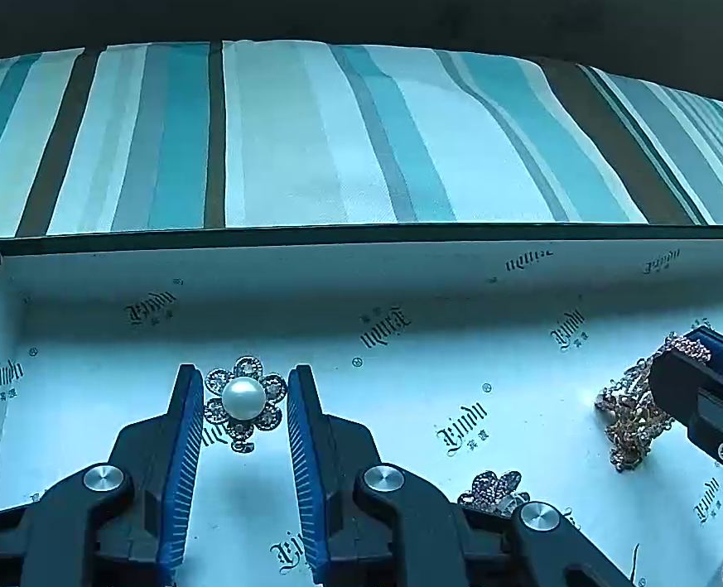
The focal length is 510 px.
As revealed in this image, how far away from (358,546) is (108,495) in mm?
39

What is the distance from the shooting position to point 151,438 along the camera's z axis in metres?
0.086

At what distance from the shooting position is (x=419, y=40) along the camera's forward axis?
0.536 metres

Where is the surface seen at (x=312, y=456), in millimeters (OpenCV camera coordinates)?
(-8, 30, 89)

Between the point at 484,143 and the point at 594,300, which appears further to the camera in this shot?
the point at 484,143

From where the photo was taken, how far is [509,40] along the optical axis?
0.555 meters

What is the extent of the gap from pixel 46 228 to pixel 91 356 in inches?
3.26

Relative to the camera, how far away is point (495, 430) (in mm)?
154

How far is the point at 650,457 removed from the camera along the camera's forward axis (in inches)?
6.10

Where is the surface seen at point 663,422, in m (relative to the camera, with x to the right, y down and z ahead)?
(0.102, 0.043, 0.143)

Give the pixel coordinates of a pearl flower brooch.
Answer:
(245, 402)

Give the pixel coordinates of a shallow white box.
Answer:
(412,260)

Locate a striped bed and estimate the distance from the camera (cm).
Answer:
[287,136], 22.7 cm

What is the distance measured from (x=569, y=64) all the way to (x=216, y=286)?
12.79 inches

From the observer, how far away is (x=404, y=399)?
155 millimetres

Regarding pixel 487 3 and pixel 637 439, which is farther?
pixel 487 3

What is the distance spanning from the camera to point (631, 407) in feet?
0.490

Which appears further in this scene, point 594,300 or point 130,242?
point 594,300

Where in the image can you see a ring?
(494, 488)

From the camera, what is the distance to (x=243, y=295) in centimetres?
15.6

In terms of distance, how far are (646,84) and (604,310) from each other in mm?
284
